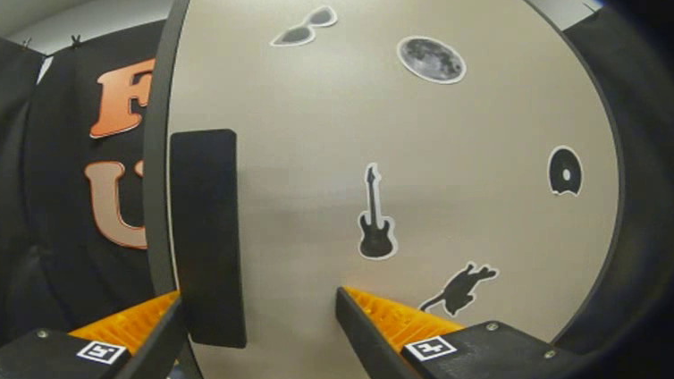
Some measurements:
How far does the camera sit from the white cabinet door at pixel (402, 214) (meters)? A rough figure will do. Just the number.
0.15

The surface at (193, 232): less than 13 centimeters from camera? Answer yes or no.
yes

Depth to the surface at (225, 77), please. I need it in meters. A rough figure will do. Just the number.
0.13

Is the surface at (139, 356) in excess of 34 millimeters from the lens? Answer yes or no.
yes

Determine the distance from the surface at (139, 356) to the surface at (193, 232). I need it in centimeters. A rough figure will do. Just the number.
6

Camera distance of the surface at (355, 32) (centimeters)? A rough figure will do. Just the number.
15

